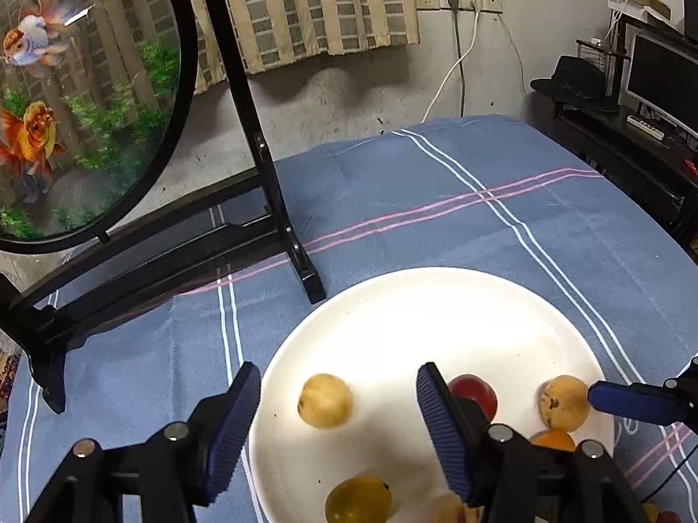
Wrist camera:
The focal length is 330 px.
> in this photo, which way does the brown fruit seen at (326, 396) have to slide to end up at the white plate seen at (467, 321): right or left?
Right.
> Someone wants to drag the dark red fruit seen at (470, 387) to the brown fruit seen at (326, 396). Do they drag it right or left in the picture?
Left.
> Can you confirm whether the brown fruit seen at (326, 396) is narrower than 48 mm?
Yes.
